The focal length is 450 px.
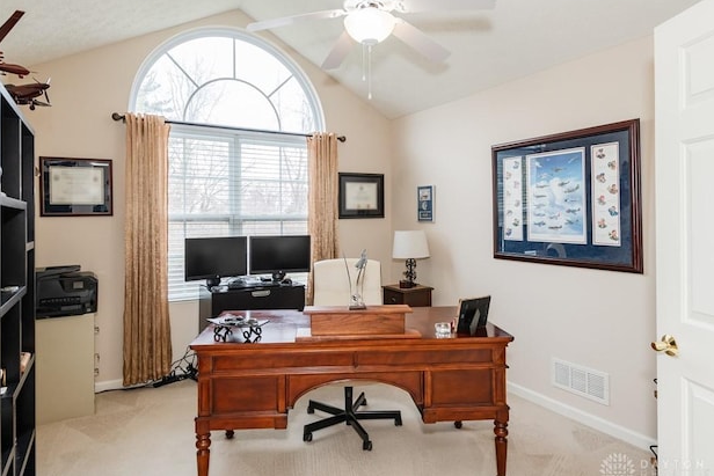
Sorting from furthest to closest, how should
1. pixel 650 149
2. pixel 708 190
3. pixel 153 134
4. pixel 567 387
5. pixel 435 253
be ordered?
pixel 435 253
pixel 153 134
pixel 567 387
pixel 650 149
pixel 708 190

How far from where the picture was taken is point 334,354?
2189 mm

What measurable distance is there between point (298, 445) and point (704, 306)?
2.26 meters

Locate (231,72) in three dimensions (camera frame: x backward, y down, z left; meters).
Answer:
(-4.37, -1.61, 1.22)

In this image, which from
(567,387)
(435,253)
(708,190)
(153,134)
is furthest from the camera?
(435,253)

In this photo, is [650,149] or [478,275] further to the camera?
[478,275]

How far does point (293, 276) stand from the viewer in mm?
4655

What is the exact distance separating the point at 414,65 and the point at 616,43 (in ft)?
5.19

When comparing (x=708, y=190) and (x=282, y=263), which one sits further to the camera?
(x=282, y=263)

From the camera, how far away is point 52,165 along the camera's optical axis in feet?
11.5

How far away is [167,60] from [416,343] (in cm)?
348

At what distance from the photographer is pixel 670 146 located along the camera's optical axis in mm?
1676

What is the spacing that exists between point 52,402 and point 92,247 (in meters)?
1.19

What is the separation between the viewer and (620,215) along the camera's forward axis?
9.23 ft

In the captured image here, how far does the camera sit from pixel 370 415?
3040 millimetres

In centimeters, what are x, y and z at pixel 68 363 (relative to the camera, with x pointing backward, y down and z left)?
(-320, 89, 205)

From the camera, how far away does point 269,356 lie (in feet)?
7.07

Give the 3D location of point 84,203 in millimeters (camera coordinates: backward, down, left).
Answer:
(-3610, -279, 2192)

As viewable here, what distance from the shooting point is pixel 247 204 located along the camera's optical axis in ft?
14.4

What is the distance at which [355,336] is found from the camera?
2.22 meters

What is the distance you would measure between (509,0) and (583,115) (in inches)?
35.6

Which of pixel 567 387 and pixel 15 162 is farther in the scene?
pixel 567 387

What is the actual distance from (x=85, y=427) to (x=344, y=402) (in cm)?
178
